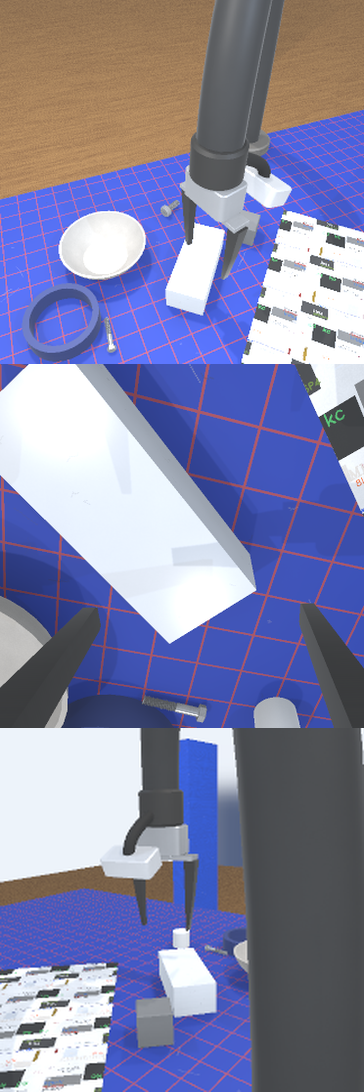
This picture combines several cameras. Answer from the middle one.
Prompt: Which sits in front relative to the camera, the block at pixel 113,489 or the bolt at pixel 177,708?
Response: The block.

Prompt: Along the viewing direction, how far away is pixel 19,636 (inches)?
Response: 8.4 inches.

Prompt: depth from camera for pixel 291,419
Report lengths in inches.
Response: 5.8 inches.

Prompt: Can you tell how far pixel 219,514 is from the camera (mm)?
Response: 171 millimetres.

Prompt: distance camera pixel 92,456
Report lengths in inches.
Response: 5.1 inches.

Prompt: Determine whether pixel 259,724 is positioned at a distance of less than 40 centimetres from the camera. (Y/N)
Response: Y.

